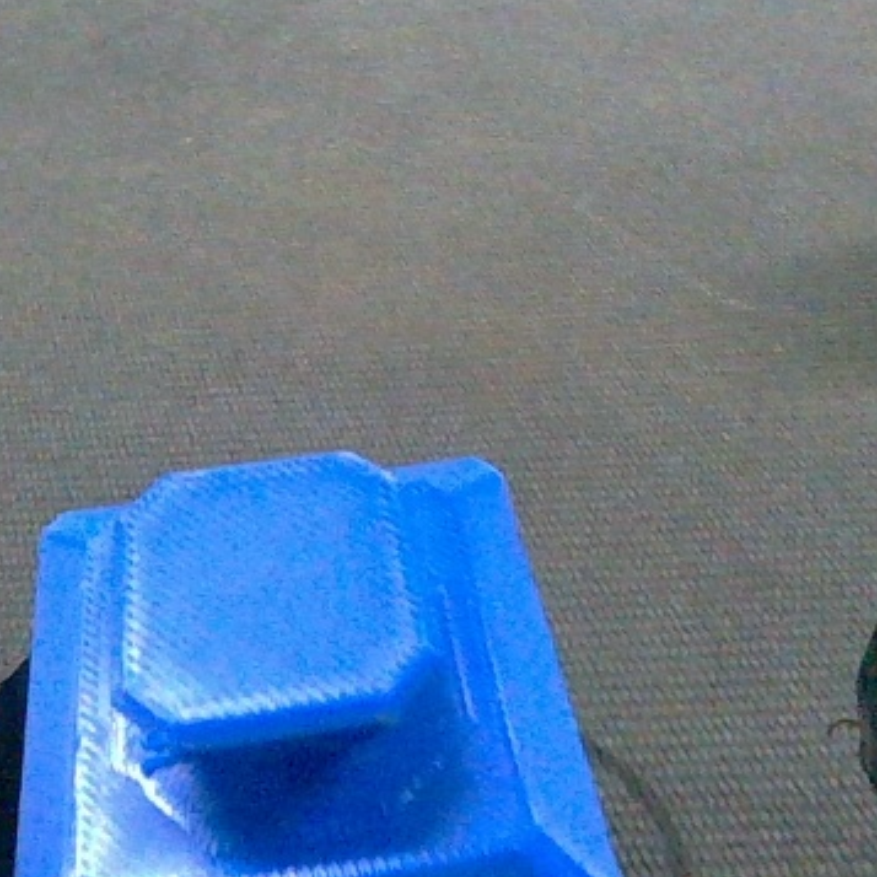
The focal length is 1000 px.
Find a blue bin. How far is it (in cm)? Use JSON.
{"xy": [313, 809], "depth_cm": 6.7}
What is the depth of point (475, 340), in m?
0.210
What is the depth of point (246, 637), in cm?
6.6
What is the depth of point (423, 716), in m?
0.070
